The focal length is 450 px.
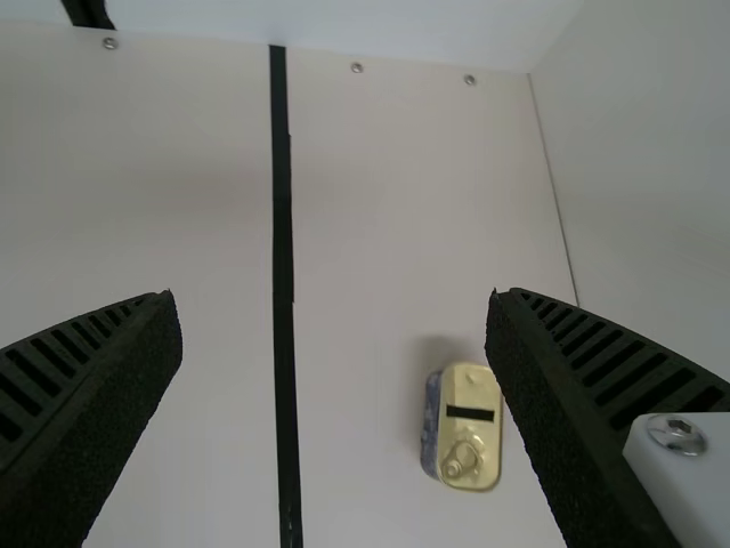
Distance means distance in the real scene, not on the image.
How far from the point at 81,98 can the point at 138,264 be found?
0.587ft

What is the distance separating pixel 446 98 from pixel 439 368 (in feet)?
1.018

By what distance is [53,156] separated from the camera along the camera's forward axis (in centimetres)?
40.3

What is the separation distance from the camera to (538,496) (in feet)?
1.338

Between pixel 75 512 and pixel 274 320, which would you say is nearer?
pixel 75 512

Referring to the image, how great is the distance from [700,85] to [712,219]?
4.19 inches

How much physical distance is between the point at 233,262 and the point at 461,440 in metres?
0.251

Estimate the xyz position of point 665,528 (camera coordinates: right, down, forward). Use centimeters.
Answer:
(3.6, 3.1, 5.4)

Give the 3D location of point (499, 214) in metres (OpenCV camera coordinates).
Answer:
(0.145, -0.065, 0.489)

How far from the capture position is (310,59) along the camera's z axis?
497mm

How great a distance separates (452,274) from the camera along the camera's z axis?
455mm

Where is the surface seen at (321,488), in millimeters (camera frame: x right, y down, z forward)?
(-37, 177, 369)

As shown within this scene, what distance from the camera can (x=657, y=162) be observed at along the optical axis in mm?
385

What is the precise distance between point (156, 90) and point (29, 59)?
0.386 feet

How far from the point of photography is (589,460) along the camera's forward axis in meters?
0.065

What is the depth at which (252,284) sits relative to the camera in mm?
407

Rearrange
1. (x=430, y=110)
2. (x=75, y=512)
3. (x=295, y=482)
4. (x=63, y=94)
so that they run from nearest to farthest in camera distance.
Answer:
(x=75, y=512) < (x=295, y=482) < (x=63, y=94) < (x=430, y=110)

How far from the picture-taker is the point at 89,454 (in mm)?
74

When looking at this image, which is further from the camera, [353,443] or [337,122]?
[337,122]

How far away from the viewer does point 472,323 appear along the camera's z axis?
1.456 ft

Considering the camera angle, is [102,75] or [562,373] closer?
[562,373]

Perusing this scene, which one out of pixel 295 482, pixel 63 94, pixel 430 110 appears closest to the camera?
pixel 295 482

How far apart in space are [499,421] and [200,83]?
0.433 m
